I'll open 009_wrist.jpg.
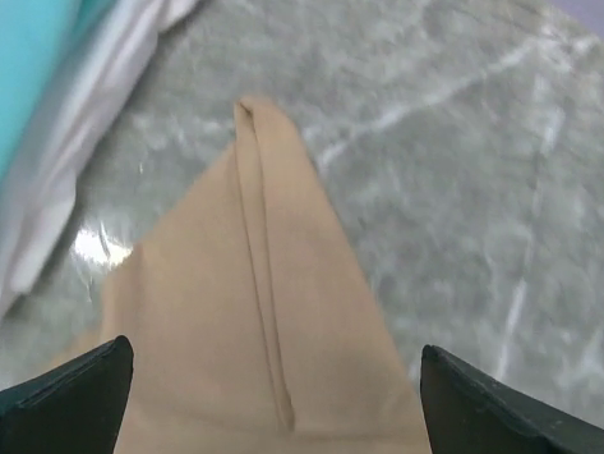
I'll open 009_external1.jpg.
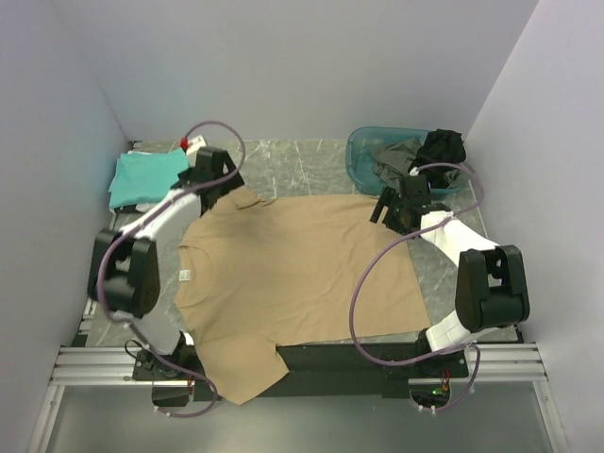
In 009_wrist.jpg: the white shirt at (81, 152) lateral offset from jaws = Left 9.3 centimeters
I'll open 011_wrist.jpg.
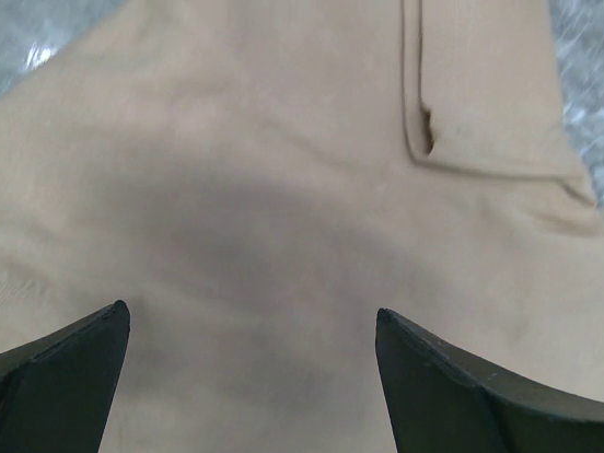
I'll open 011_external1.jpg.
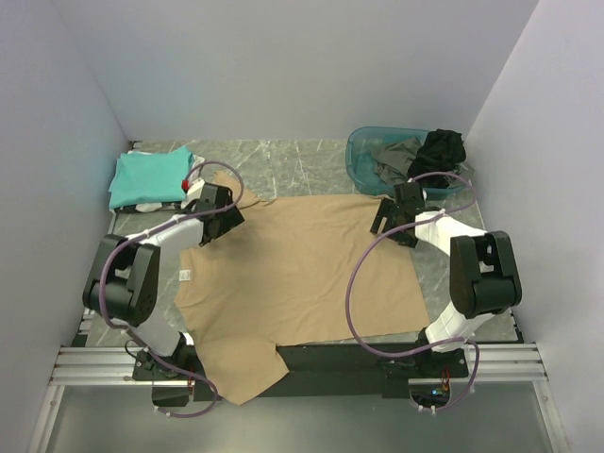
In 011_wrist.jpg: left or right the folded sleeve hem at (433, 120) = Right
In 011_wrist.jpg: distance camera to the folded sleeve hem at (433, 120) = 18.0 centimeters
